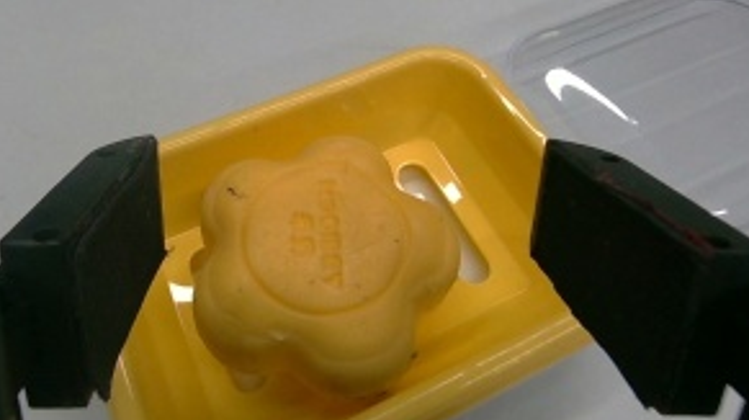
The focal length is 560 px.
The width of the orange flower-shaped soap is 5.9 cm.
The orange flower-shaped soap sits 12.4 cm from the camera.
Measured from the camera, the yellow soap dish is 17.1 cm away.
